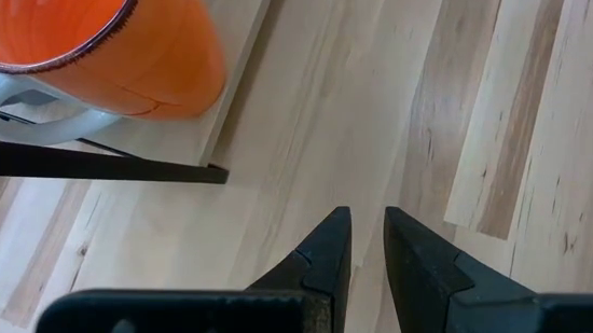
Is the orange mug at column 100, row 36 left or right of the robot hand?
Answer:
Going by the photo, left.
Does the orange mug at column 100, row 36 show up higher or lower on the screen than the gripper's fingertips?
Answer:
In the image, the orange mug at column 100, row 36 appears higher than the gripper's fingertips.
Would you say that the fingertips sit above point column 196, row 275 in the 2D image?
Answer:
Yes.
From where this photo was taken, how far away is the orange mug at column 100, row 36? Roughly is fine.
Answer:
5 inches or so.
